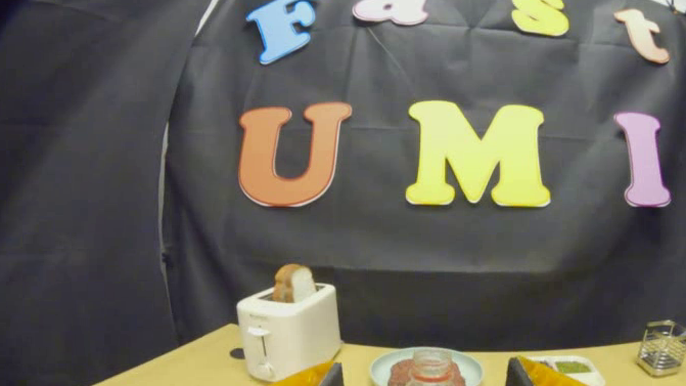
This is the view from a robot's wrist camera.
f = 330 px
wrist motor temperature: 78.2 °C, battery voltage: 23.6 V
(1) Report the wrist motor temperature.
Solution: 78.2 °C
(2) how far away is the booth wall at 456,265 from the camera in this shot
Use centimetres.
Solution: 68.0
(3) Range to point 667,60? Use centimetres.
Solution: 60.9
(4) Could you estimate how much farther point 231,251 is from the camera than point 284,356? Use centimetres.
Solution: 37.5
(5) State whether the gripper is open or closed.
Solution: The gripper is open.
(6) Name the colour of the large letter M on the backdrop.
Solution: The letter M is yellow.
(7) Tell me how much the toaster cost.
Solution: Can't tell from the photo.
(8) How far do you reckon point 491,342 is from the booth wall at 456,265? Use centimetres.
Solution: 22.5
